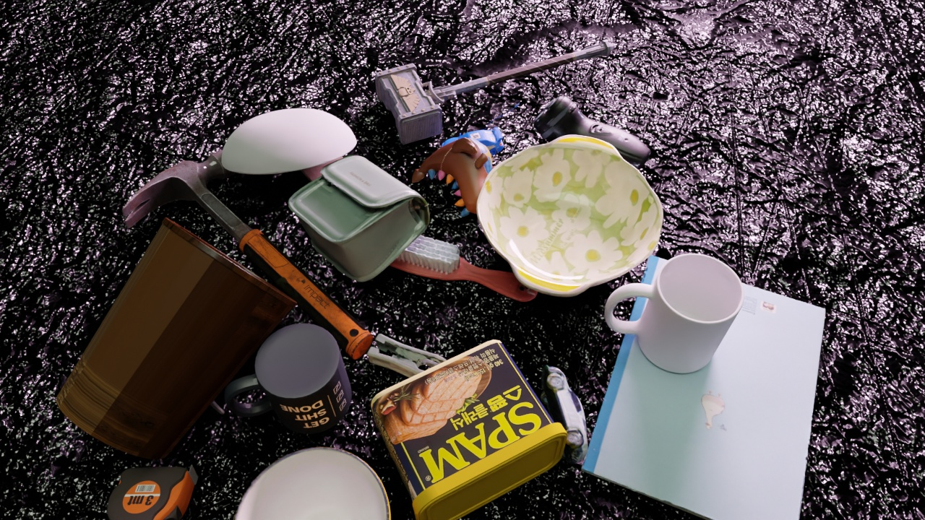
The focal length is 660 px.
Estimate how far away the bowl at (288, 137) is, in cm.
73.7
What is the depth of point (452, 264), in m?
0.676
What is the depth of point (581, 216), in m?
0.673
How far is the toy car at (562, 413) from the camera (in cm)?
59.1
